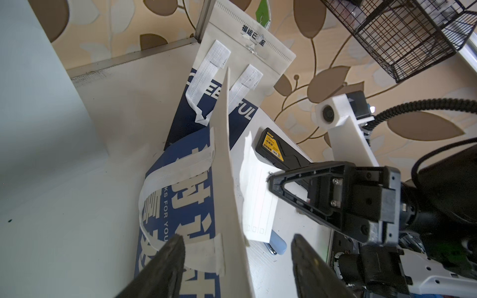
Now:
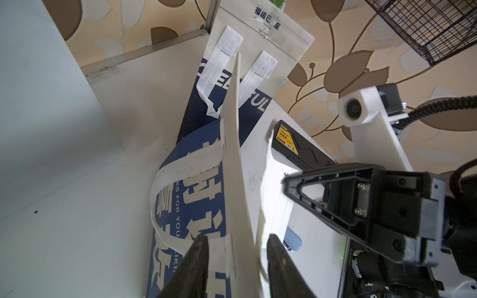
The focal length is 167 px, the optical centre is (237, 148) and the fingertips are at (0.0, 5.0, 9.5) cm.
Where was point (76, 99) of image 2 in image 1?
[61, 102]
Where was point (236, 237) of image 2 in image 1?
[226, 238]
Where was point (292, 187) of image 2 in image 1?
[276, 184]
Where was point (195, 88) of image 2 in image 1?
[184, 96]
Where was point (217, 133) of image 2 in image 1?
[207, 140]
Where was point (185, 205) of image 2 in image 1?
[173, 211]
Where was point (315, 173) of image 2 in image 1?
[296, 171]
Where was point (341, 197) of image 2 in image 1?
[320, 191]
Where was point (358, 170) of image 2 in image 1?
[332, 167]
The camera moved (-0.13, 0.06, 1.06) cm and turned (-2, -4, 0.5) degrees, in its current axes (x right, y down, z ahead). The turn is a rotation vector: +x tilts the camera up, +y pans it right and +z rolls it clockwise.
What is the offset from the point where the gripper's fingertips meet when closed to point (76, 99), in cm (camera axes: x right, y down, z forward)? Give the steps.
Same point in image 1: (61, 102)
Lens distortion: small
Without the rotation = (61, 102) rotated by (2, 4, -0.5) degrees = (82, 100)
Parallax in x = 82 - 76 = 6 px, too small to triangulate
Depth by eye ≈ 20.1 cm
Right of the camera ≈ -19.5 cm
Down from the camera ≈ -5.5 cm
From the fingertips = (right, down, depth) - fingertips = (-19.5, -5.5, 20.1) - (0.0, 5.0, 9.5) = (-19.5, -10.5, 10.6) cm
Between the fingers? no
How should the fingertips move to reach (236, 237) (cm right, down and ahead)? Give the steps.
Same point in image 1: (226, 238)
Lens distortion: small
Without the rotation = (226, 238) rotated by (2, 4, -0.5) degrees = (239, 230)
Parallax in y = 230 - 237 = -7 px, too small to triangulate
Depth by eye ≈ 12.4 cm
Right of the camera ≈ -0.1 cm
Down from the camera ≈ 6.2 cm
From the fingertips = (right, down, depth) - fingertips = (-0.1, 6.2, 12.4) - (0.0, 5.0, 9.5) = (-0.1, 1.2, 2.9) cm
Between the fingers? no
